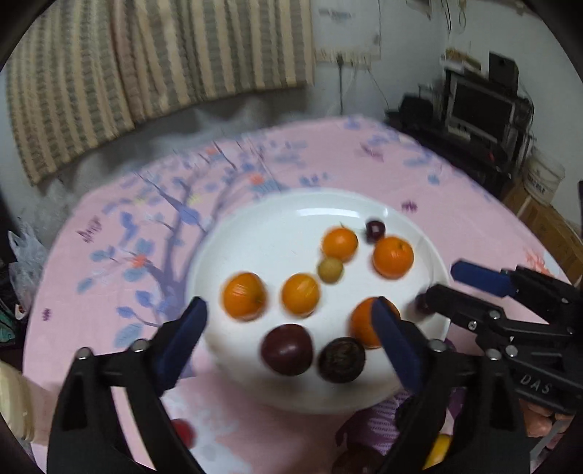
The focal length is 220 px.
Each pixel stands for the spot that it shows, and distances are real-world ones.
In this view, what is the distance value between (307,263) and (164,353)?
190mm

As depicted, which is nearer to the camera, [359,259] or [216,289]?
[216,289]

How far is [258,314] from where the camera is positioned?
7.46 inches

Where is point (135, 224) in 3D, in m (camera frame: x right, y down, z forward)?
(-0.256, -0.027, 0.313)

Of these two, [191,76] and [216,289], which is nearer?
[216,289]

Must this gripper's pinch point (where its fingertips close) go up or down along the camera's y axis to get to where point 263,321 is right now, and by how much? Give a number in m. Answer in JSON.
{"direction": "down", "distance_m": 0.040}

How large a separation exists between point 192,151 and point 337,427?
578 mm

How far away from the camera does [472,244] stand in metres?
0.24

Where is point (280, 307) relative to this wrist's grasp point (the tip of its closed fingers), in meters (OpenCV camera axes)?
(-0.007, 0.030, 0.077)

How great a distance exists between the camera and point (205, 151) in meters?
0.47

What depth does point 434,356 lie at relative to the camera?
0.200 ft

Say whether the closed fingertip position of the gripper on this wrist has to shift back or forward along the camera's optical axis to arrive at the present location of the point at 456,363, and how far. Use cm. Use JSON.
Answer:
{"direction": "back", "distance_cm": 7.7}

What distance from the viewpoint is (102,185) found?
30.61 inches

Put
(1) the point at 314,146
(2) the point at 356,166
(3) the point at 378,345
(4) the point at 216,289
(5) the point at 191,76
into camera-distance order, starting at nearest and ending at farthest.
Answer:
(3) the point at 378,345 → (4) the point at 216,289 → (2) the point at 356,166 → (1) the point at 314,146 → (5) the point at 191,76

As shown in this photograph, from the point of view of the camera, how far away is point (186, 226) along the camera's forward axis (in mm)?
303

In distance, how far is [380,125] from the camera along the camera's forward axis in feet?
1.81

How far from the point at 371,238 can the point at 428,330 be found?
0.408ft

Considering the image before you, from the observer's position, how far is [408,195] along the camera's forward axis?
324mm

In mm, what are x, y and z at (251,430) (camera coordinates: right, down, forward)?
(-29, 151, 128)

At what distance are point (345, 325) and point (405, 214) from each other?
19.4cm

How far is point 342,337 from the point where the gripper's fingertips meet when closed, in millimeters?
70

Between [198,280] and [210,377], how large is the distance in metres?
0.09

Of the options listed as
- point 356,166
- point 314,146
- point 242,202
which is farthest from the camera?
point 314,146

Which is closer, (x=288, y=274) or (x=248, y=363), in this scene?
(x=248, y=363)

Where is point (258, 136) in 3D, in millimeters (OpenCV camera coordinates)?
(-77, -262, 525)

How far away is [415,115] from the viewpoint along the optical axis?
0.90 m

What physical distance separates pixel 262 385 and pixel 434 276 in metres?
0.19
